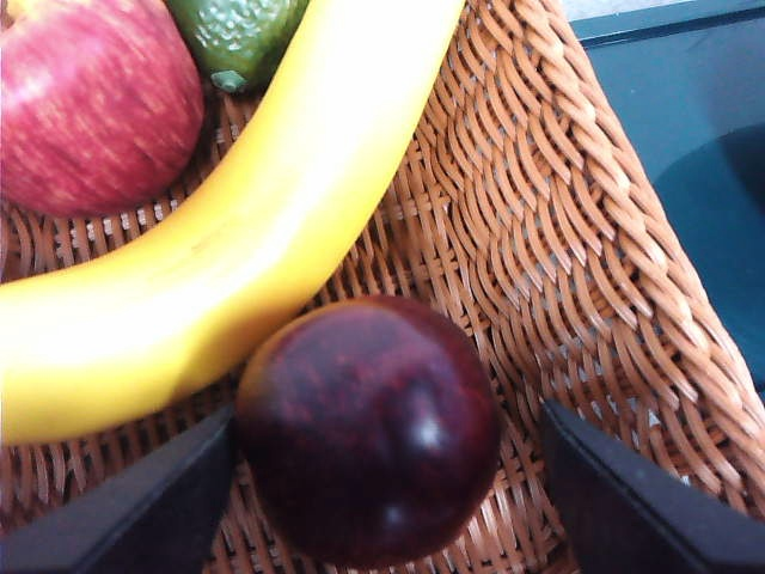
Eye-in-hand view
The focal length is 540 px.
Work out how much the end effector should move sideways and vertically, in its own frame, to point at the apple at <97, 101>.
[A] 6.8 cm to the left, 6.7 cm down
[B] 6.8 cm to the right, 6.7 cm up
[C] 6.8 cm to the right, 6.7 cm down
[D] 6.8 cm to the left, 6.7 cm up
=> [D] 6.8 cm to the left, 6.7 cm up
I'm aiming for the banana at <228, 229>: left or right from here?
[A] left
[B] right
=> [A] left
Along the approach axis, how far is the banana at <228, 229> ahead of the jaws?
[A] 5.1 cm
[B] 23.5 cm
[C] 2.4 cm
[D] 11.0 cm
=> [C] 2.4 cm
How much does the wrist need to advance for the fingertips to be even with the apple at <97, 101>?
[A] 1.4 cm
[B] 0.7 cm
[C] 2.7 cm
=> [C] 2.7 cm
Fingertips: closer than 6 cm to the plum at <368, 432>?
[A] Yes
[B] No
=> [A] Yes
